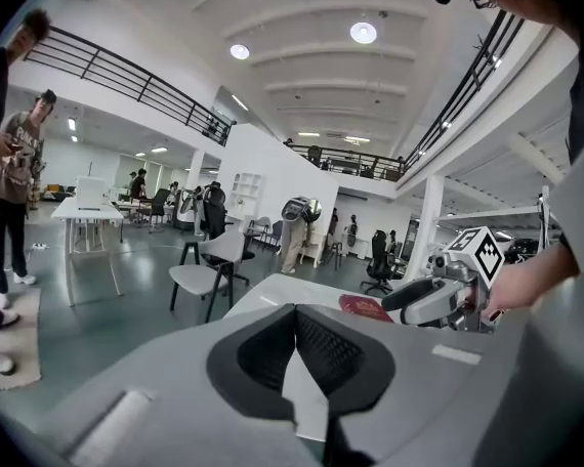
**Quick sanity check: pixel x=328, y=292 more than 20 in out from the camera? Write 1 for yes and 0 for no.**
1

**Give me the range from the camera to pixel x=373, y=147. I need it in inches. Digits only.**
299.0

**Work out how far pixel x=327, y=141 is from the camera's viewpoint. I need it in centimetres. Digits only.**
831.2

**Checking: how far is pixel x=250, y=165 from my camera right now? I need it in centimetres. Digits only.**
458.0

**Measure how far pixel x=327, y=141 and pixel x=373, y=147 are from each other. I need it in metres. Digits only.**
2.741

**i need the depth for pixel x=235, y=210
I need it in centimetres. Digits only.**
464.0

